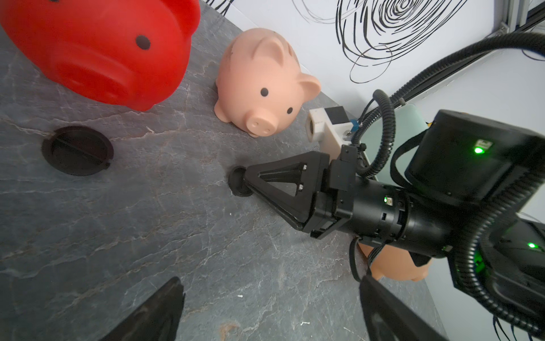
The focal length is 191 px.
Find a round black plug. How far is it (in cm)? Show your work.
Location: (78, 151)
Endpoints: (71, 175), (83, 126)
Apparent size = sqrt((83 - 71)^2 + (175 - 126)^2) = 50 px
True size: about 3.5 cm
Distance from the camera = focal length * true size / apparent size = 191 * 3.5 / 50 = 13.4 cm
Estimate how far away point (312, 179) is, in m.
0.185
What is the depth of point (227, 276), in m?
0.175
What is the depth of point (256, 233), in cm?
21.5
